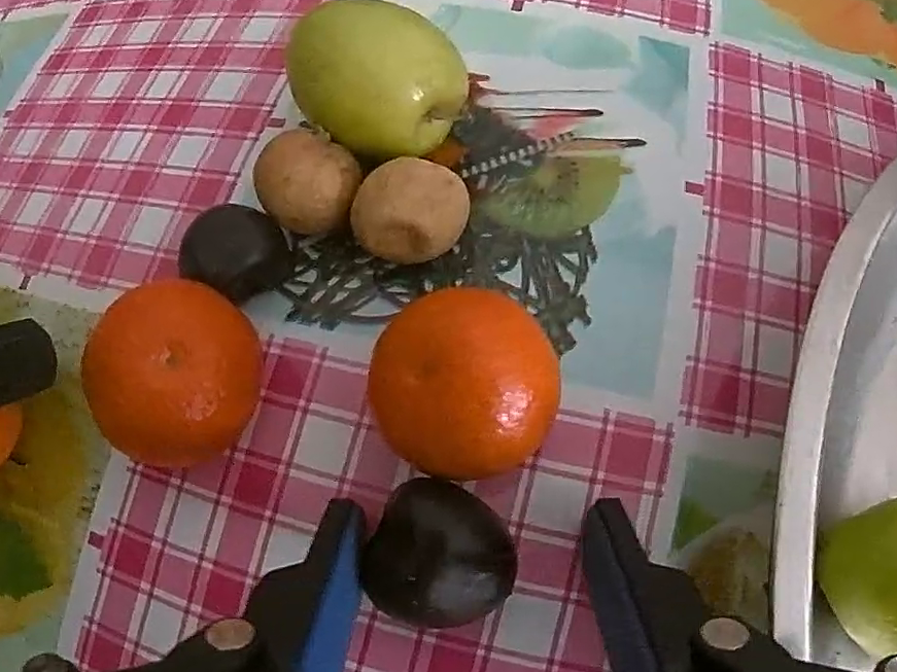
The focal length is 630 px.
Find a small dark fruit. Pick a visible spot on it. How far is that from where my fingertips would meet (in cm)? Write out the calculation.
Where the fingertips would meet: pixel (474, 528), depth ≈ 12.9 cm
Small dark fruit: pixel (440, 559), depth ≈ 10.7 cm
Ahead = object depth - fingertip depth = 10.7 - 12.9 = -2.2 cm
Right of the fingertips ≈ -0.6 cm
Down from the fingertips ≈ -0.1 cm
Straight-line distance = √(ahead² + right² + down²) = √((-2.2)² + (-0.6)² + (-0.1)²) = 2.3 cm
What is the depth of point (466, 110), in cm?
16.6
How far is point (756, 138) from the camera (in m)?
0.157
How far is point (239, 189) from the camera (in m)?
0.162
